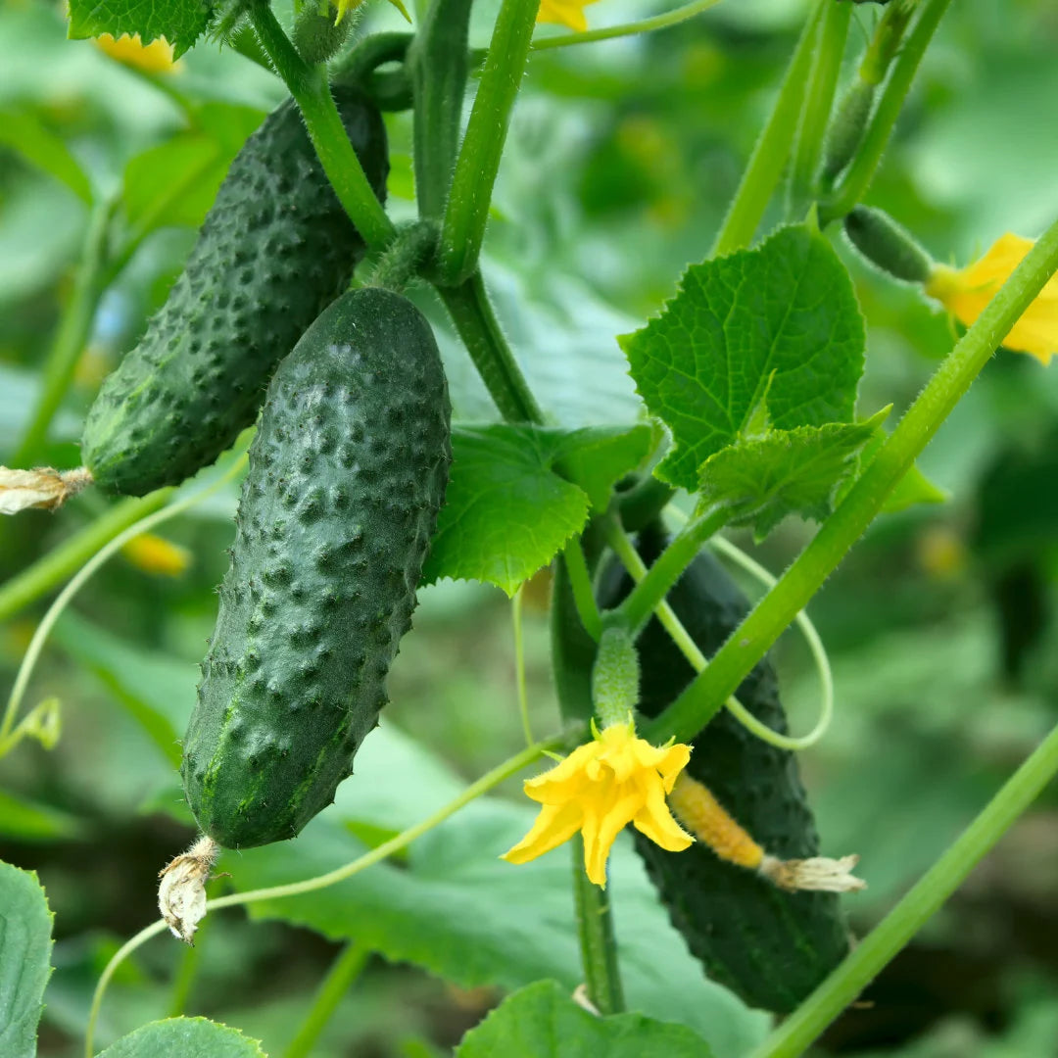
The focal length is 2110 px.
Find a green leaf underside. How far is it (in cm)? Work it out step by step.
Position in the image: (751, 347)
Edges: (658, 417), (846, 273)
Apparent size = √((846 − 658)² + (417 − 273)²) = 237 px
Real size ≈ 4.6 cm
Depth = focal length × real size ÷ apparent size = 2110 × 4.6 ÷ 237 = 41.0 cm
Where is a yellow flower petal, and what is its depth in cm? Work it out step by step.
Position in the image: (604, 797)
Edges: (503, 857), (689, 753)
Apparent size = √((689 − 503)² + (857 − 753)²) = 213 px
Real size ≈ 3.9 cm
Depth = focal length × real size ÷ apparent size = 2110 × 3.9 ÷ 213 = 38.6 cm
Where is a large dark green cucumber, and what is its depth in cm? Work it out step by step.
Position in the image: (317, 567)
Edges: (241, 846), (394, 296)
Apparent size = √((394 − 241)² + (846 − 296)²) = 571 px
Real size ≈ 10.5 cm
Depth = focal length × real size ÷ apparent size = 2110 × 10.5 ÷ 571 = 38.8 cm
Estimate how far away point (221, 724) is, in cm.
38.5
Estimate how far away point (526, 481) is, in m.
0.420
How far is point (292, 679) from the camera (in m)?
0.382
